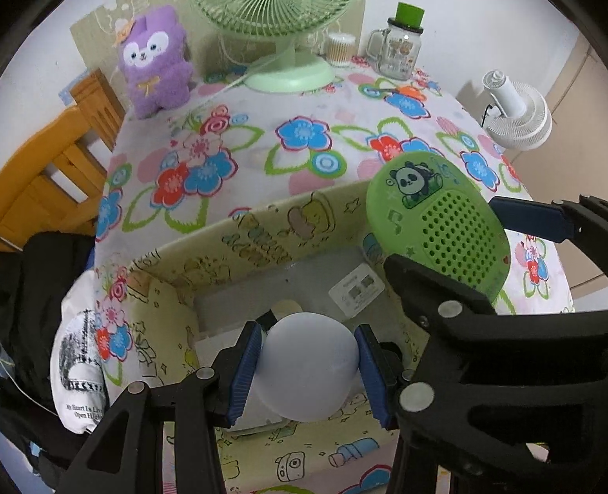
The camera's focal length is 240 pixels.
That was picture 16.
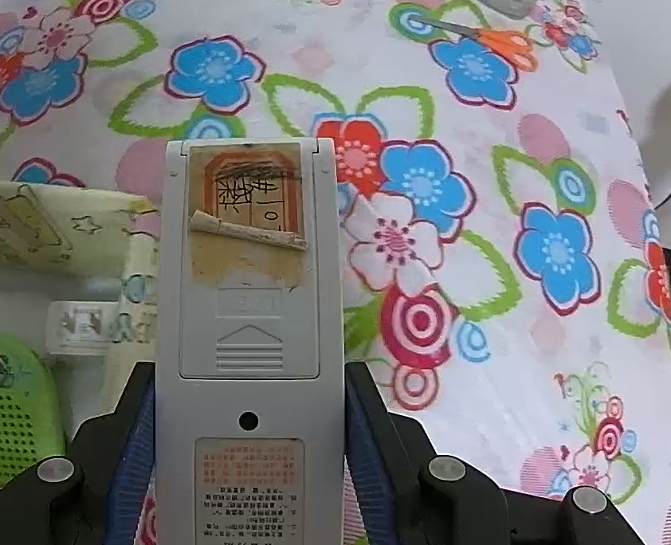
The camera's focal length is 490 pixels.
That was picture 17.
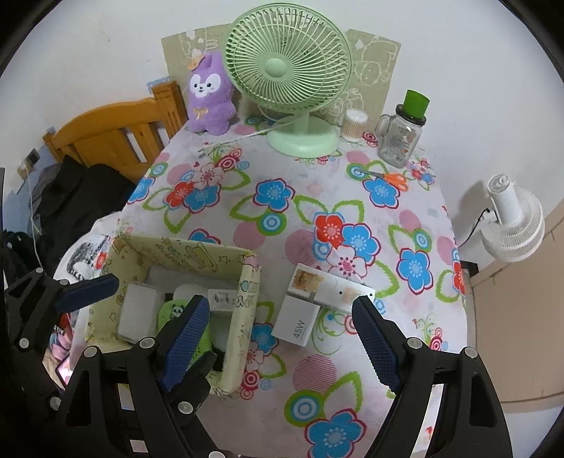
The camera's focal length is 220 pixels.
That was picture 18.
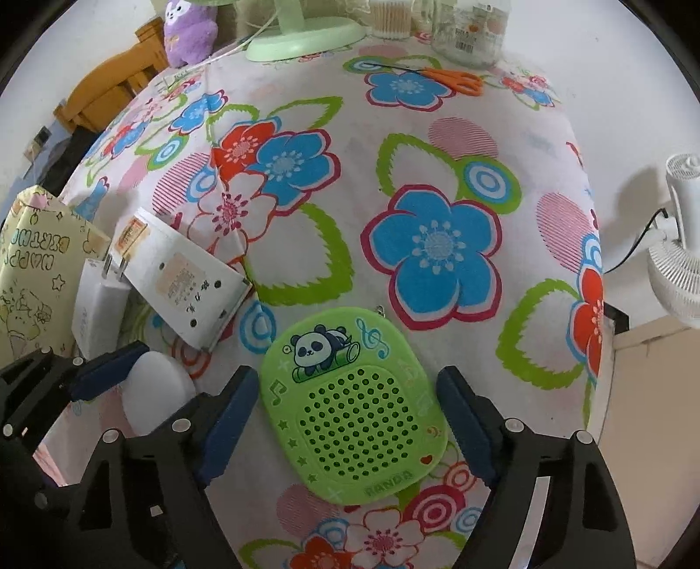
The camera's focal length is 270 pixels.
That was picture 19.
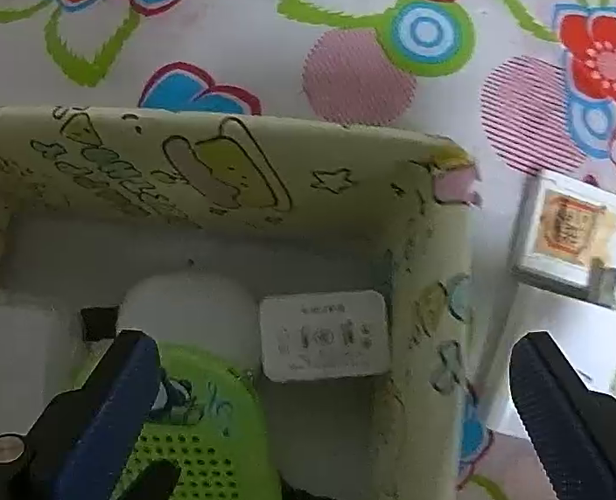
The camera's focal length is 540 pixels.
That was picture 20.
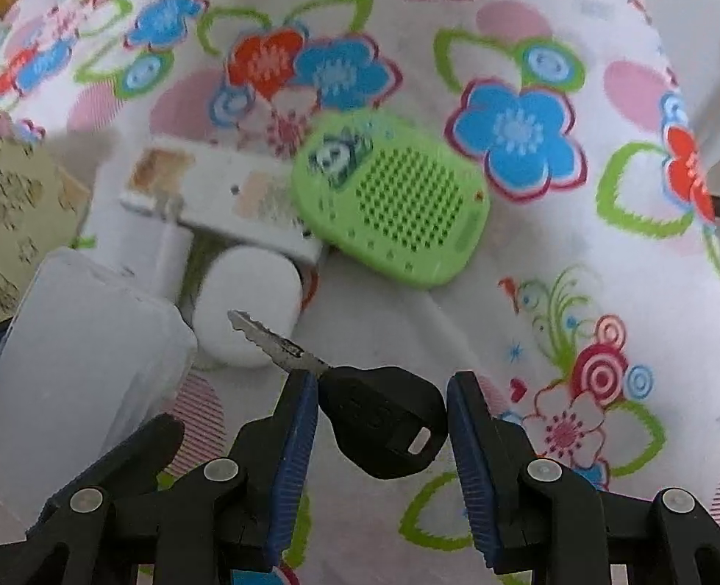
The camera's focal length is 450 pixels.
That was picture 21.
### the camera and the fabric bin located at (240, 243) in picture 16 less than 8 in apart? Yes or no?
yes

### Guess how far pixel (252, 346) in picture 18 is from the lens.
approx. 10.5 in

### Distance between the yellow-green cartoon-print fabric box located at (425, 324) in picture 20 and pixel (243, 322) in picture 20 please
approx. 3.0 in

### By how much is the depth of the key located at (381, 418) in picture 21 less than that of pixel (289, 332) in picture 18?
5.2 in

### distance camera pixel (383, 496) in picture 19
approx. 3.9 in

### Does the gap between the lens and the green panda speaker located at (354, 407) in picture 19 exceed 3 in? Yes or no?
yes

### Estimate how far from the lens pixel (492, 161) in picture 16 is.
approx. 12.5 in

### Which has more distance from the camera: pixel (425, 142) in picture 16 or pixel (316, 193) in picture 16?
pixel (425, 142) in picture 16

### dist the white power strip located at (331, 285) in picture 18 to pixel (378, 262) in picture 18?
approx. 4.0 in

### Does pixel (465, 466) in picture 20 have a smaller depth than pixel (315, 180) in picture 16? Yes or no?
yes

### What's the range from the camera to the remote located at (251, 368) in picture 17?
approx. 4.3 in

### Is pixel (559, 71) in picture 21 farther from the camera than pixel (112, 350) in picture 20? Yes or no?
yes

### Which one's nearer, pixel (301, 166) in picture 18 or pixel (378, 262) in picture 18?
pixel (378, 262) in picture 18

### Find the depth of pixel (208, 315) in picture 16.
approx. 8.0 in

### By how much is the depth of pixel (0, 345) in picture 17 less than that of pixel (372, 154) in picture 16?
3.9 in

